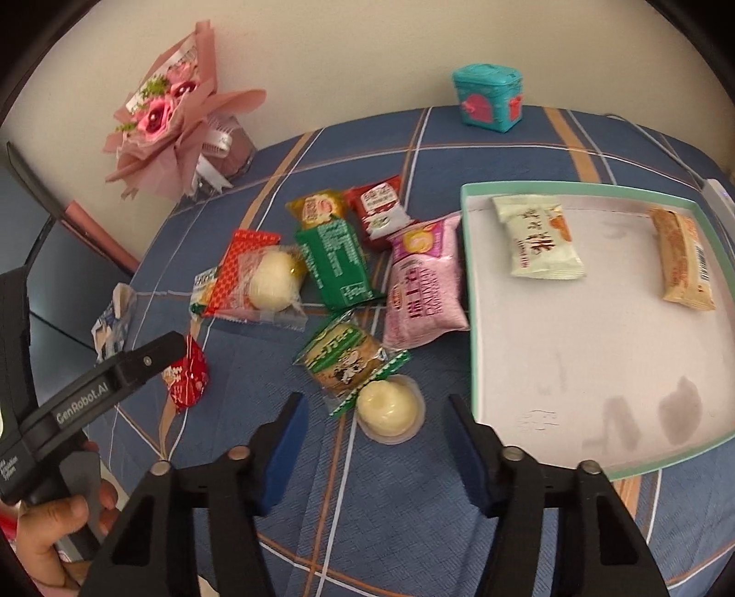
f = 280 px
the depth at the point at (551, 255)?
17.5 centimeters.
How far away from the viewer does the point at (348, 217) sit?
26.3 centimeters.
I'm trying to figure out if the point at (420, 183) or the point at (332, 363) is closer to the camera. Which?
The point at (332, 363).
How distant is the point at (406, 358) from the point at (572, 126)?
41.1 centimeters.
Could you work out the distance between the point at (551, 255) and the point at (420, 183)?
16.5 centimeters.
